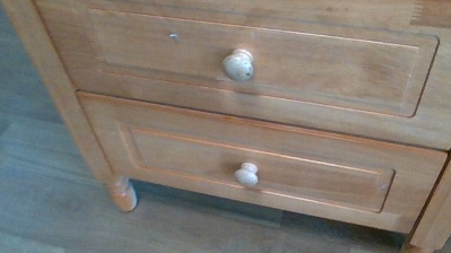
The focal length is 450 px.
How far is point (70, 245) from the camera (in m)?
0.650
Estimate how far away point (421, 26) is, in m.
0.307
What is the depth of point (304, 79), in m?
0.373
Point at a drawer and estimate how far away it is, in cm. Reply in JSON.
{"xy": [318, 173], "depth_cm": 46.5}
